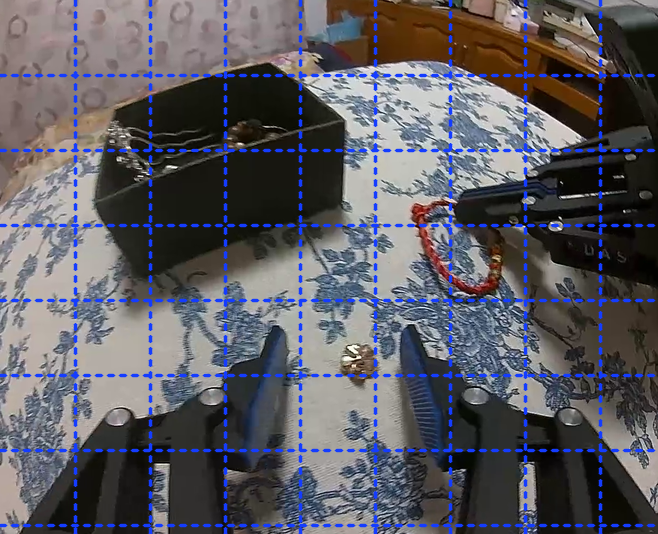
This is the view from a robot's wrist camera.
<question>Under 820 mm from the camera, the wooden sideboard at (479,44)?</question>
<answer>No.</answer>
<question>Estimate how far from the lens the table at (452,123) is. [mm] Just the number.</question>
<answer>265</answer>
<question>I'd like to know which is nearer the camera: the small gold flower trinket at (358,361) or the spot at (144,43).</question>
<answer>small gold flower trinket at (358,361)</answer>
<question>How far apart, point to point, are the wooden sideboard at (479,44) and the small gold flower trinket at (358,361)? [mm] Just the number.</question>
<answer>1491</answer>
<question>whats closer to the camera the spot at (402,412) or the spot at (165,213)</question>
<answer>spot at (402,412)</answer>
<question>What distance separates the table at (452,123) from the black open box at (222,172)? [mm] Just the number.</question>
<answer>222</answer>
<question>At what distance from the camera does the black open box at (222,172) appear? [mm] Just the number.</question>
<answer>140</answer>
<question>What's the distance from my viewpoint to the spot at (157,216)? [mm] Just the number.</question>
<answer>139</answer>
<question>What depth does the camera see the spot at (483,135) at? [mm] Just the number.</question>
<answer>255</answer>
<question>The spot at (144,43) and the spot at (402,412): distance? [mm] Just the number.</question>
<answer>2086</answer>
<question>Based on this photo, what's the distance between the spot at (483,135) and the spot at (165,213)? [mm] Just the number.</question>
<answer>261</answer>
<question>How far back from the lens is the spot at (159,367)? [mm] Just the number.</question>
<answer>131</answer>
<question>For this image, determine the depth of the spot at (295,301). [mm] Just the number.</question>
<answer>154</answer>
